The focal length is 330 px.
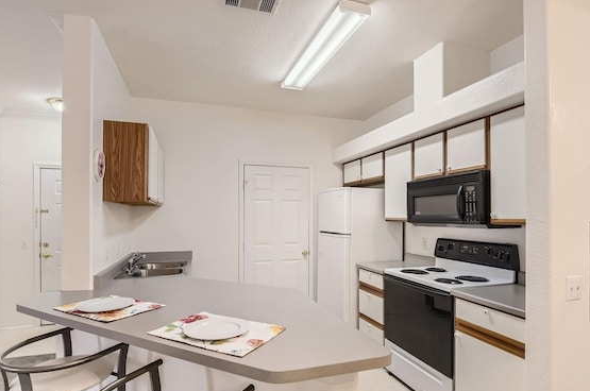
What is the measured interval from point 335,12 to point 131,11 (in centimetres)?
128

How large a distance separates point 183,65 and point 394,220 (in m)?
2.46

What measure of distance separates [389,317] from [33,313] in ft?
8.22

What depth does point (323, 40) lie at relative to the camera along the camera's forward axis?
238 centimetres

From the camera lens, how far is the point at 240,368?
1.01 meters

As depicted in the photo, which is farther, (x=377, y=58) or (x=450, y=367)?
(x=377, y=58)

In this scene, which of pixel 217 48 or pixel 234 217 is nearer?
pixel 217 48

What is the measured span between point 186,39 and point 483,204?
239 centimetres

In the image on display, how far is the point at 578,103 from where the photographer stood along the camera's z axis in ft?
5.36

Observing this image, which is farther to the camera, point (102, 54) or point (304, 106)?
point (304, 106)

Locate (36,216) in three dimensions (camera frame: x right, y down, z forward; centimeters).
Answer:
(-314, 26, 387)

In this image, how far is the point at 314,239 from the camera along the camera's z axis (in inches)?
166

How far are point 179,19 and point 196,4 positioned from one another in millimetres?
215

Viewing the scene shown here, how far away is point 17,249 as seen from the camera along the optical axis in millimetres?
3790

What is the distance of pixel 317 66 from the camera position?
275 centimetres

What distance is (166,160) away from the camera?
12.2ft

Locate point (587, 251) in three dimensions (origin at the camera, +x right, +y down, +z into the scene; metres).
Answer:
(1.40, 0.27, 1.61)

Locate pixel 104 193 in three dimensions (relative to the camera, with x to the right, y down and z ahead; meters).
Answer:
(-1.38, -0.01, 2.33)

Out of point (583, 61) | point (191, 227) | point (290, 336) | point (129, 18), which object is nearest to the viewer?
point (290, 336)

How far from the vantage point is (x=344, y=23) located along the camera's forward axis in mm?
2185

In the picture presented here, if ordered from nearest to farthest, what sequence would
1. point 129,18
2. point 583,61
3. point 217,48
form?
point 583,61 → point 129,18 → point 217,48

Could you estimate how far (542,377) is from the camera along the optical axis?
154 centimetres

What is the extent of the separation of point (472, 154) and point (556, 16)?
37.6 inches
